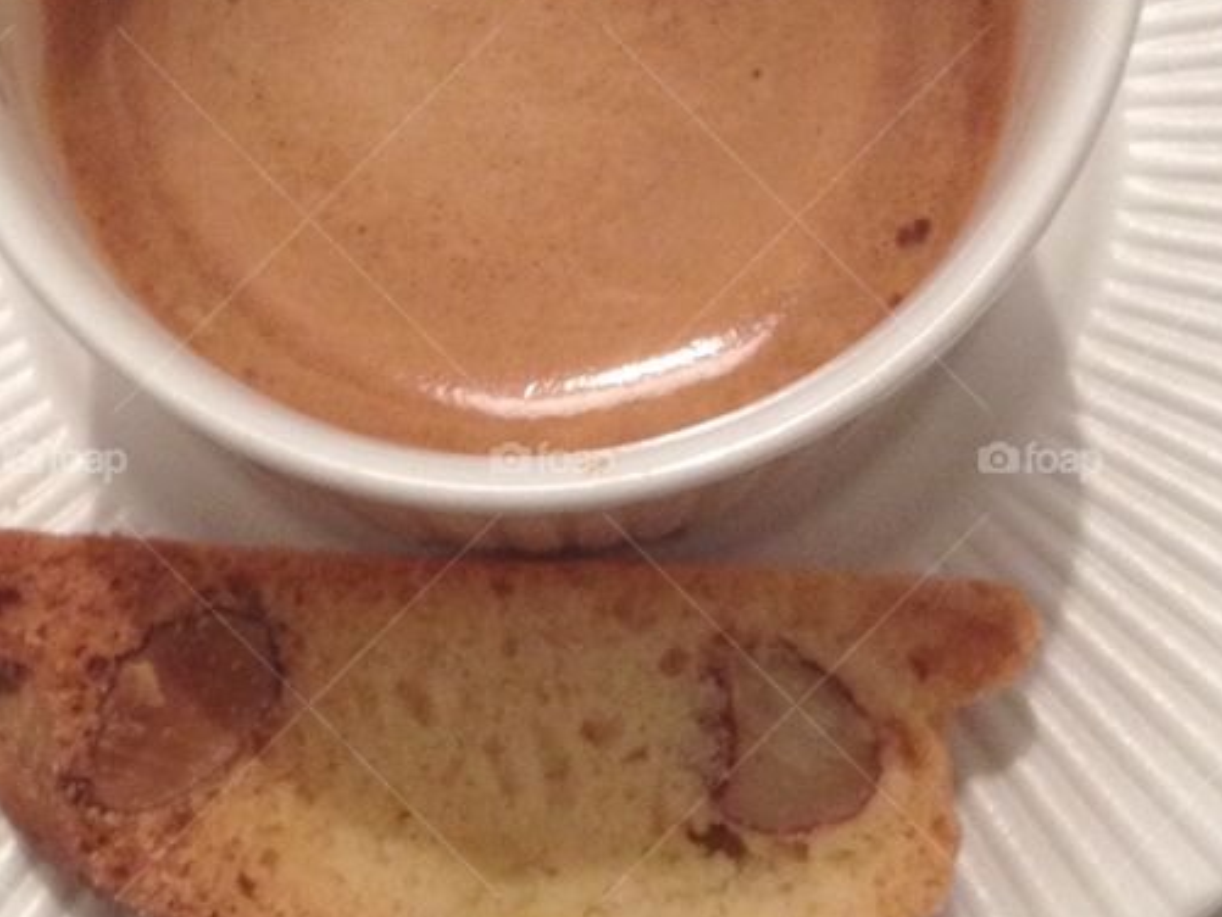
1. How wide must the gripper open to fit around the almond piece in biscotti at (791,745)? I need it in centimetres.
0.9 cm.
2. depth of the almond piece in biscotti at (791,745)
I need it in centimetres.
17.5 cm.
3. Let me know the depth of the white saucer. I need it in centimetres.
18.0 cm.
